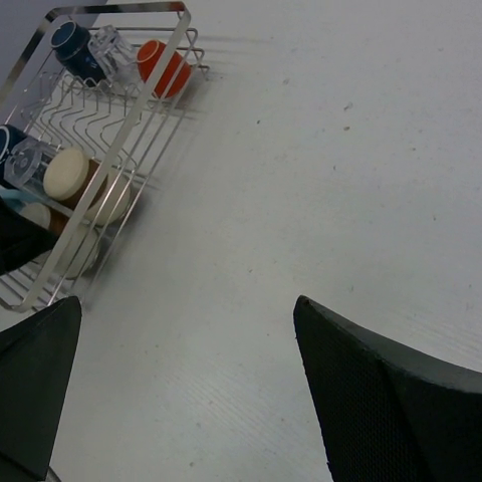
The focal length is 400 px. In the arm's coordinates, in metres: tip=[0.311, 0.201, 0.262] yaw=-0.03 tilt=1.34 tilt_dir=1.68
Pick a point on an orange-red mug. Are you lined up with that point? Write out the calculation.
Orange-red mug: at (148, 55)
Going straight down, the gripper lands at: (327, 369)
Offset right in the image ≈ -0.150 m
Offset up in the image ≈ 0.382 m
Image right, in the arm's axes = (cos(yaw), sin(yaw)) = (cos(-0.03), sin(-0.03)) = (1.000, -0.030)
Image up, in the arm's axes = (-sin(yaw), cos(yaw)) = (0.030, 1.000)
Move = offset right × image right + offset up × image up = -0.150 × (1.000, -0.030) + 0.382 × (0.030, 1.000) = (-0.139, 0.387) m
New position = tip + move = (0.311, 0.201) + (-0.139, 0.387) = (0.172, 0.588) m
Length of the move = √((-0.139)² + 0.387²) = 0.411 m
Lined up (within 0.02 m)? 0.411 ≥ 0.02, so no
